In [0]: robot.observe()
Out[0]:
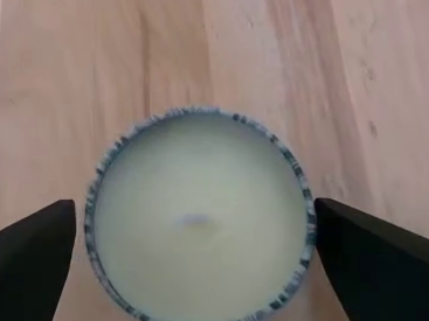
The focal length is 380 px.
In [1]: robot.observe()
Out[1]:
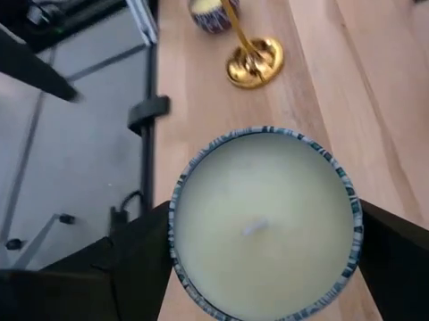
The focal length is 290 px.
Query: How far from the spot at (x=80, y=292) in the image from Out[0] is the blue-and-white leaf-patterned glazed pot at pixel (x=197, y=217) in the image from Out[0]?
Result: approx. 5.8 centimetres
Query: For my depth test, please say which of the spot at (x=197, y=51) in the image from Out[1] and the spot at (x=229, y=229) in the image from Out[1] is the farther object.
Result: the spot at (x=197, y=51) in the image from Out[1]
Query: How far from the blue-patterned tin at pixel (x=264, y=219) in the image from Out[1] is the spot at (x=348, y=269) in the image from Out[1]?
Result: approx. 2.9 centimetres
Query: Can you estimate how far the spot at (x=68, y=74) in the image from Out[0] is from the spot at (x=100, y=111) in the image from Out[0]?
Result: approx. 2.4 centimetres
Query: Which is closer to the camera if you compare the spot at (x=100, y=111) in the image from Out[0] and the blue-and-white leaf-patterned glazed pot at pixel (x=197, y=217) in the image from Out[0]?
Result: the blue-and-white leaf-patterned glazed pot at pixel (x=197, y=217) in the image from Out[0]
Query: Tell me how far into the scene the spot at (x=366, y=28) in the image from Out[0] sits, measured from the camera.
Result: approx. 14.2 centimetres
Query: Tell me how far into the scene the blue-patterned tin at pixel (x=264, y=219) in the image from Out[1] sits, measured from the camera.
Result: approx. 9.3 centimetres
